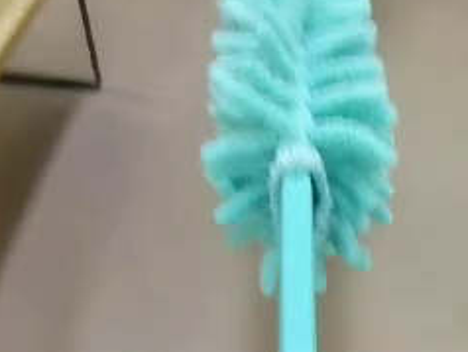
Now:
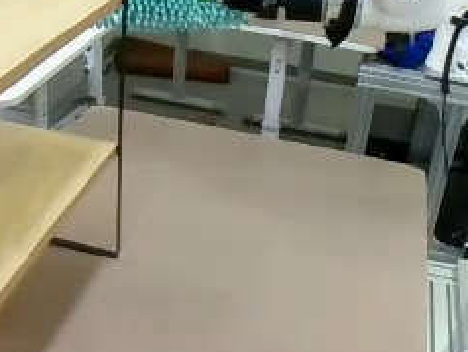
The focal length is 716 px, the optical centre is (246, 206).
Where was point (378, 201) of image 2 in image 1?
out of view
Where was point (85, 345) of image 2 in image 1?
[62, 221]
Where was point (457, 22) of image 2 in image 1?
out of view
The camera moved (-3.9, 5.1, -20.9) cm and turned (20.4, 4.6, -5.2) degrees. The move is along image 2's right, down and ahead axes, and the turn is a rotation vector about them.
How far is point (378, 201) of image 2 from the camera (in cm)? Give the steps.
In image 1: out of view, so can't triangulate
Depth by eye ≈ 107.7 cm
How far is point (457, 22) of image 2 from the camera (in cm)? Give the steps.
In image 1: out of view, so can't triangulate
Depth by eye ≈ 194.4 cm
